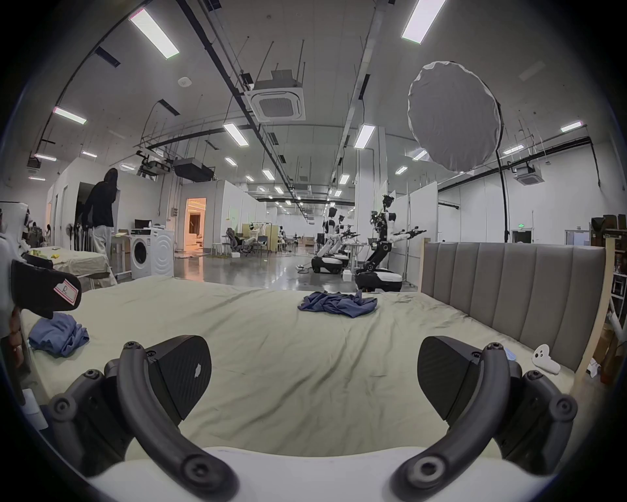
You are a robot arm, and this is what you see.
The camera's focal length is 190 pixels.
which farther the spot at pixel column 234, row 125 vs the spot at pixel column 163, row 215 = The spot at pixel column 163, row 215.
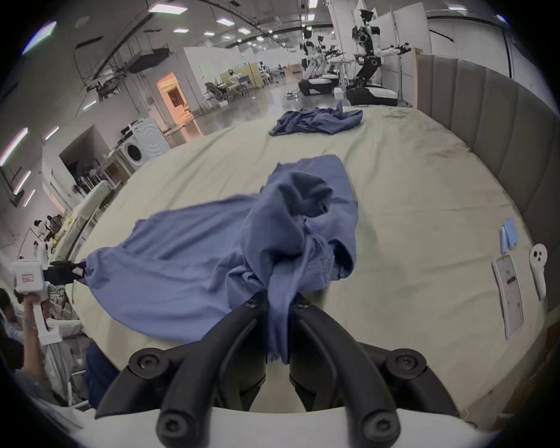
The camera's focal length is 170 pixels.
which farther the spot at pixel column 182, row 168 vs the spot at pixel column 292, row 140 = The spot at pixel column 182, row 168.
